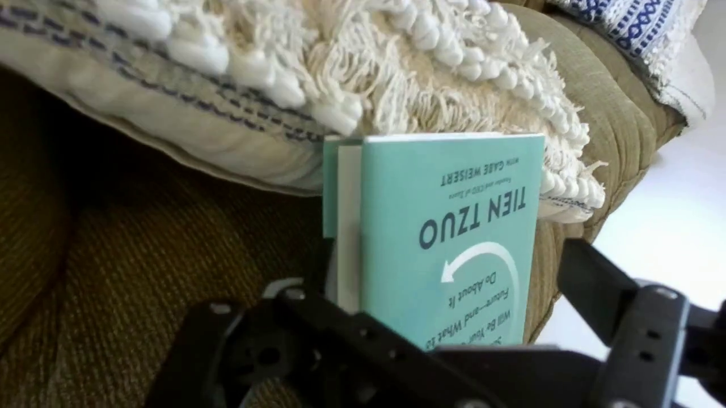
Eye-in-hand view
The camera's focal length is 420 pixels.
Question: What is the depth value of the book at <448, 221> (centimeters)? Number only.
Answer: 19.8

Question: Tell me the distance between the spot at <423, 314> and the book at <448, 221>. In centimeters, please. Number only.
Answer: 4.6

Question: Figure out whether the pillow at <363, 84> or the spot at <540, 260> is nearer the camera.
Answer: pillow at <363, 84>

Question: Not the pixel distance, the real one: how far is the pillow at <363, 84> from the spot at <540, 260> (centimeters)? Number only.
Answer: 34.7

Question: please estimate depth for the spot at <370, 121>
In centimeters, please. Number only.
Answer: 16.4

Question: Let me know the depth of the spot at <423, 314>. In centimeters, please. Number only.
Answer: 19.5

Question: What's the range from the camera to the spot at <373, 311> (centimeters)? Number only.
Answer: 17.1

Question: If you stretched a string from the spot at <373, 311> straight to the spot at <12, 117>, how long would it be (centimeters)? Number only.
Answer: 16.0

